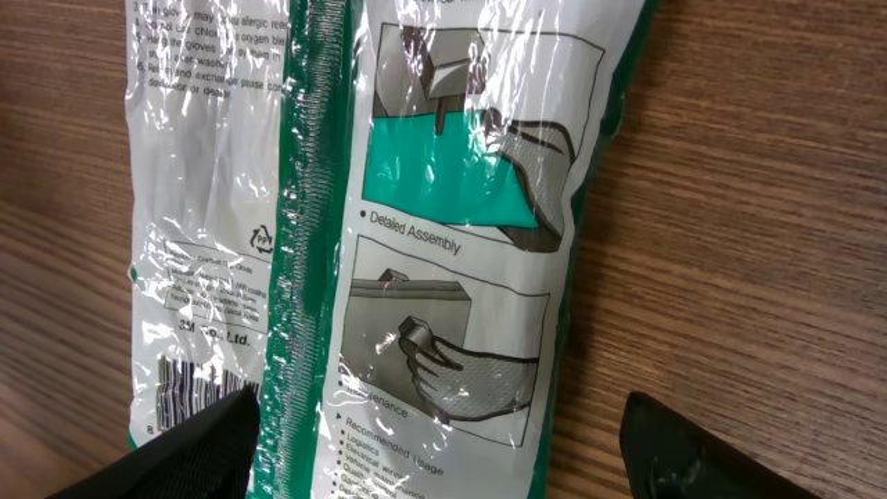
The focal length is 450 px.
in-hand camera vertical offset from the gripper axis to the pack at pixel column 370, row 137 = 5.2 centimetres up.
left or right from the gripper to the pack = Left.
fingertip approach distance the pack = 3.0 centimetres.
